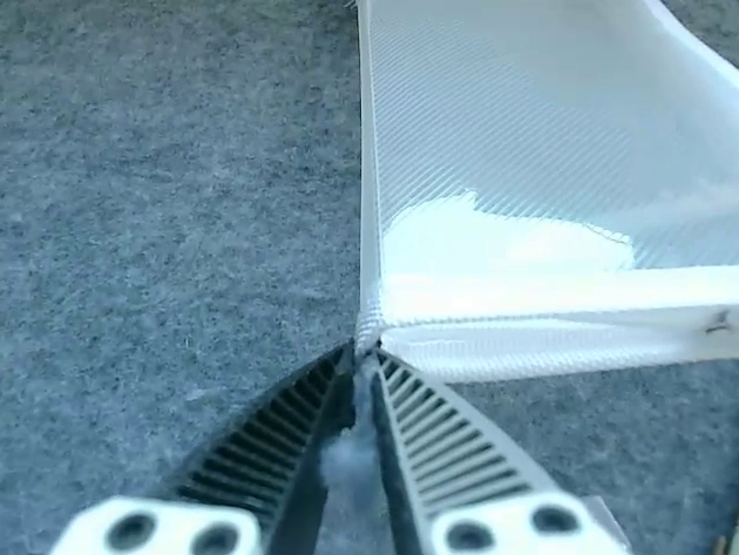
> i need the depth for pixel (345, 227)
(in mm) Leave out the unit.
221
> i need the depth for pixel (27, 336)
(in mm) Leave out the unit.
210
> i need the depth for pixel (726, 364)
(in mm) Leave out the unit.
191
